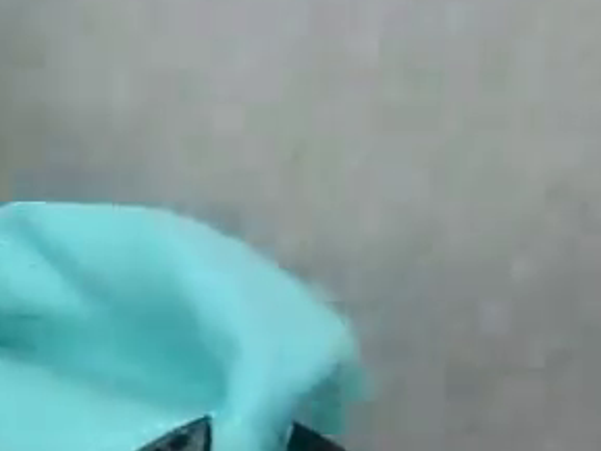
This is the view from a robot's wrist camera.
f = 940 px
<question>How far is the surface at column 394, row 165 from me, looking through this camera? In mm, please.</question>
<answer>321 mm</answer>
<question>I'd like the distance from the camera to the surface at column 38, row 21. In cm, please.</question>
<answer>33.4 cm</answer>
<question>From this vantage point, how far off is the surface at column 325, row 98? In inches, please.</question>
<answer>12.8 in</answer>
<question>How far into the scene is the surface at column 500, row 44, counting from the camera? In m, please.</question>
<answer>0.329 m</answer>
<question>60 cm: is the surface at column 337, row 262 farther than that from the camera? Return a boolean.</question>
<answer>False</answer>
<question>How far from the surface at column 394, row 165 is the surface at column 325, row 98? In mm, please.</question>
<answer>33 mm</answer>
